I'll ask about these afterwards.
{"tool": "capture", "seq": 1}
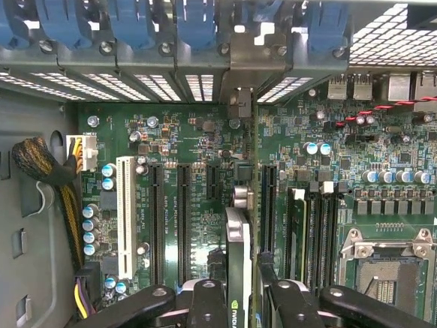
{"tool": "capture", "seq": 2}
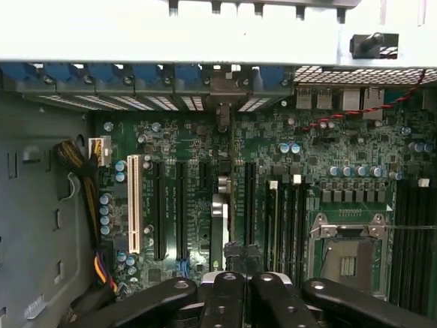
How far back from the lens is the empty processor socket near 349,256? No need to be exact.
28 cm.
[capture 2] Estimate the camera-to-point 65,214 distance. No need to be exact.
22 cm.
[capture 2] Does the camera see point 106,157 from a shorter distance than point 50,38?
No.
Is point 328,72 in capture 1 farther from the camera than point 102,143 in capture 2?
No.
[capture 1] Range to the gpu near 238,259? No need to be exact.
14 cm.
